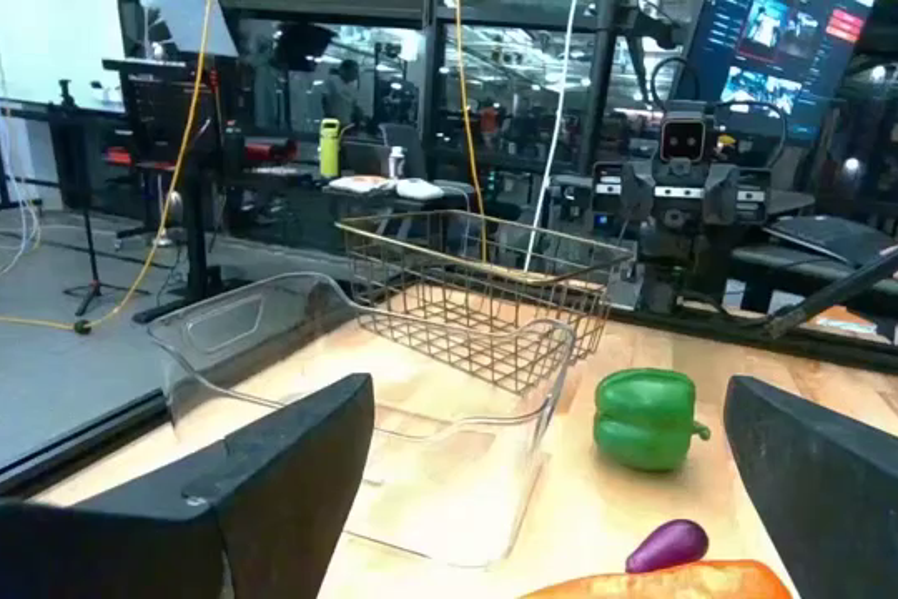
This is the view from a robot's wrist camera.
the green pepper width estimate ... 3.0 inches
